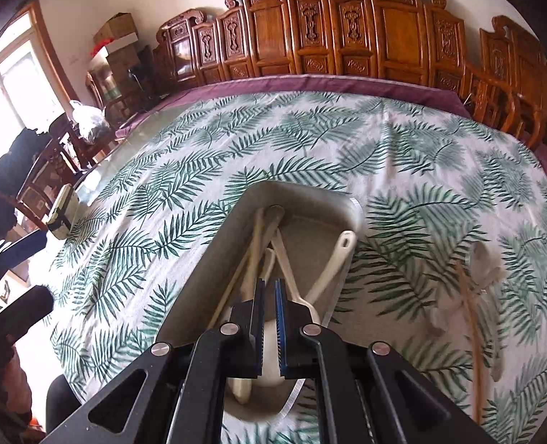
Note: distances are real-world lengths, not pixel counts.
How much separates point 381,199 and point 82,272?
50.7cm

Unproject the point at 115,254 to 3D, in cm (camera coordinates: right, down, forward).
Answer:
(-26.2, 5.2, 29.6)

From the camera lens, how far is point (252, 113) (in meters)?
0.487

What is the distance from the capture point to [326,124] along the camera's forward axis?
1.286 ft

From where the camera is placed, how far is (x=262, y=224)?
252mm

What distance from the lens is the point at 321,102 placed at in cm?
46.3

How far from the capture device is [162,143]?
1.671 ft

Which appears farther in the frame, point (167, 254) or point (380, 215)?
point (167, 254)

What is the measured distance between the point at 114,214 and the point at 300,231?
0.375 m

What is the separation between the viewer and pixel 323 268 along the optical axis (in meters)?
0.216

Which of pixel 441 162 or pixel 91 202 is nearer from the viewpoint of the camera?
pixel 441 162

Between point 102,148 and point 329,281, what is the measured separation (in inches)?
72.80

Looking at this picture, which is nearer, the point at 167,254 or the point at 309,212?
the point at 309,212

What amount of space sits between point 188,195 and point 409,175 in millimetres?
344

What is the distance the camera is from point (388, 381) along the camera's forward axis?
0.047 m

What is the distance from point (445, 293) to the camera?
0.169 metres

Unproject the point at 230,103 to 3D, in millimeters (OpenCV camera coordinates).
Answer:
(-124, -348, 572)
